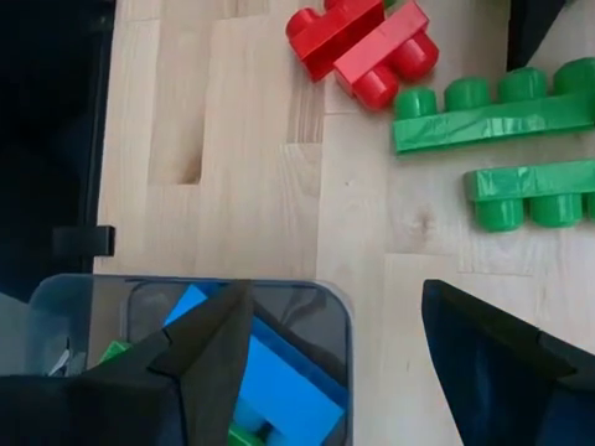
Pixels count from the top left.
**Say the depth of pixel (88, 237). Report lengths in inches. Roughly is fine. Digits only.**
13

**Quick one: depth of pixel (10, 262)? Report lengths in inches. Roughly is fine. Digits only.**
23

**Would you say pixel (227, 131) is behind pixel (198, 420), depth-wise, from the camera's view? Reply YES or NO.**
YES

